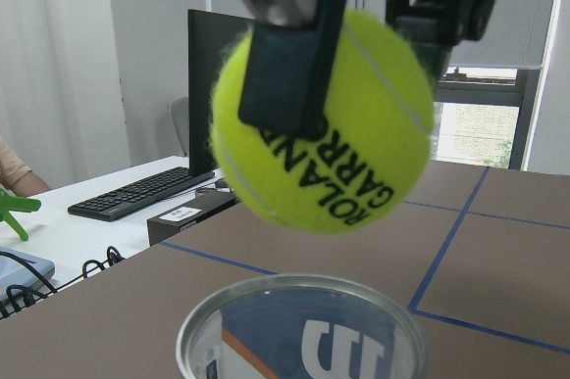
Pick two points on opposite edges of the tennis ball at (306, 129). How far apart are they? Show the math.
Physical size: about 5.3 cm
Endpoints: (213, 149), (433, 103)
Size in pixels = sqrt((433 - 213)^2 + (149 - 103)^2) = 225 px
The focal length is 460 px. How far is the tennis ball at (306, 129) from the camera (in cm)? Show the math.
Distance from the camera = focal length * physical size / size in pixels = 460 * 5.3 / 225 = 10.8 cm
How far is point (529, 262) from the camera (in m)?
0.670
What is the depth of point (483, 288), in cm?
60.1
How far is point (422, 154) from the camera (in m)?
0.108
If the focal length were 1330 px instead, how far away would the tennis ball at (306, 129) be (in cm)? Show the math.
Distance from the camera = focal length * physical size / size in pixels = 1330 * 5.3 / 225 = 31.3 cm
